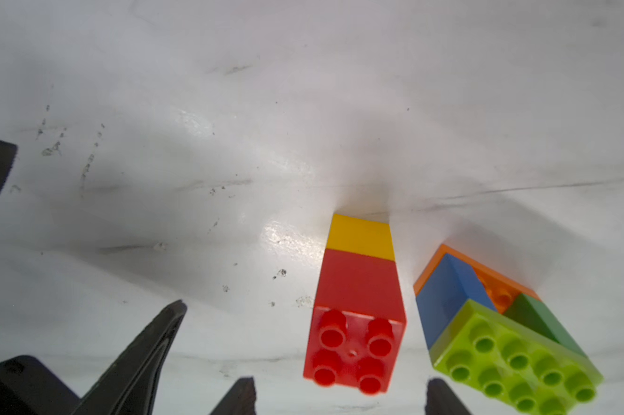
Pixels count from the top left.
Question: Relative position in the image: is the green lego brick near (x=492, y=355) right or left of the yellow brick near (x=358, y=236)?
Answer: Right.

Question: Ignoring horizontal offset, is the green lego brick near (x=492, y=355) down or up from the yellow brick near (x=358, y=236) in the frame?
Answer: Down.

